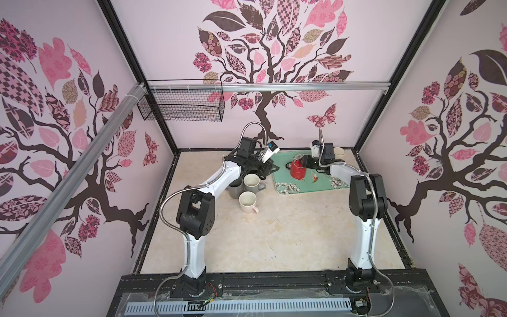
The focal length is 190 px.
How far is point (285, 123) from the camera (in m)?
1.157
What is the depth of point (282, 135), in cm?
121.7
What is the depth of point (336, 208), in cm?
97.4
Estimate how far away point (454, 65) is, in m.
0.663
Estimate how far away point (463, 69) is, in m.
0.635
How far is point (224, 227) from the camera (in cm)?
91.6
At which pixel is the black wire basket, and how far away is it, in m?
(207, 104), 0.813 m
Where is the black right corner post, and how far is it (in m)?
(418, 39), 0.779 m
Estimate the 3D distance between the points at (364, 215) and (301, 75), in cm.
68.7
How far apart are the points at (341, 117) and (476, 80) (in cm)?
56.8
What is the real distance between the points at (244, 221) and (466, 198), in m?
0.826
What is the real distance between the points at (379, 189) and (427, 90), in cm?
51.4
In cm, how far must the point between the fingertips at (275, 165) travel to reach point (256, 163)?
14.3
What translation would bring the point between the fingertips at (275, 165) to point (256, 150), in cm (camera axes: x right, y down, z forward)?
-8.8, -6.1, -13.1
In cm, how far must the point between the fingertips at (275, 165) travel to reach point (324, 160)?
22.3
